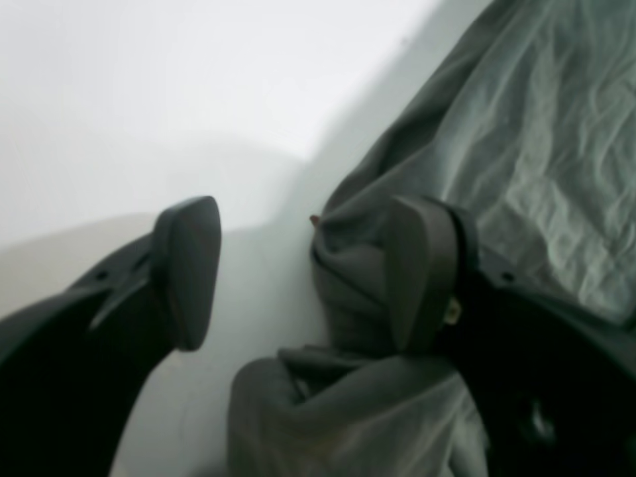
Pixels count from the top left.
Looking through the camera, the spot at pixel (217, 118) is about 119 millimetres away.
The camera's distance to the spot at pixel (582, 267) is greater than its distance to the spot at pixel (6, 244) by 51 millimetres.
The spot at pixel (165, 171) has a depth from the camera of 118 millimetres.
From the lens, the spot at pixel (77, 233) is about 113 millimetres away.
The distance between the lens and the spot at pixel (65, 193) is 110 millimetres.
The camera's distance to the spot at pixel (36, 106) comes out to 104 millimetres.
